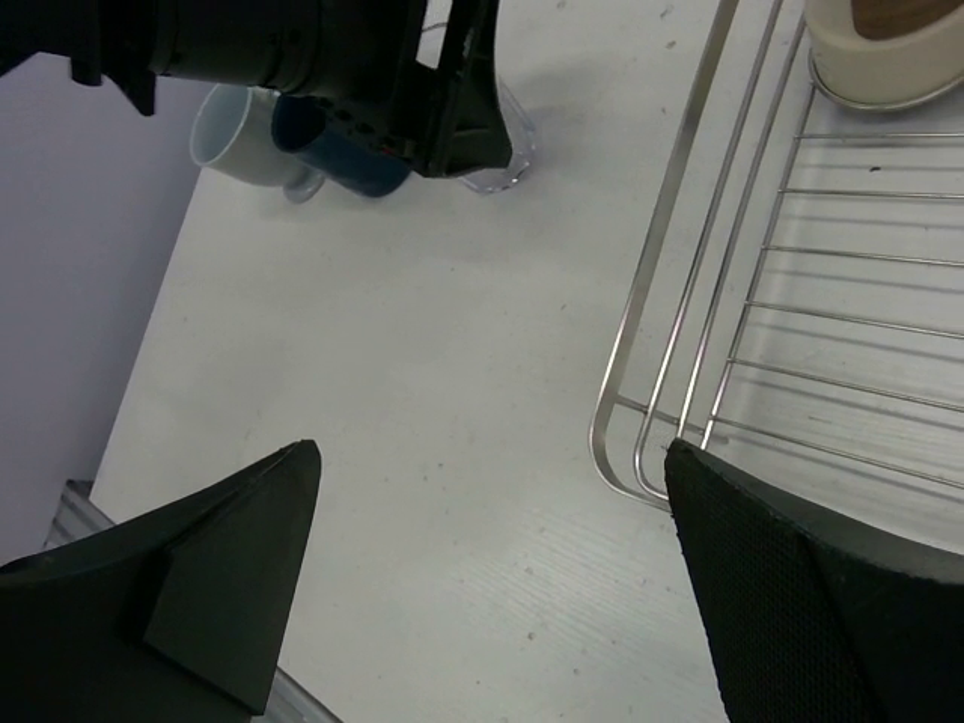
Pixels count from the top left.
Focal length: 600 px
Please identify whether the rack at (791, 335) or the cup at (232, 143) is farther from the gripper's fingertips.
The cup.
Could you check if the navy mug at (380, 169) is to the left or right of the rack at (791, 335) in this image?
Left.
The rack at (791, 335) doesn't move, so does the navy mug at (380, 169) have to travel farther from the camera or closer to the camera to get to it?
Closer.
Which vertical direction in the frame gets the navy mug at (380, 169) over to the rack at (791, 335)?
Down.
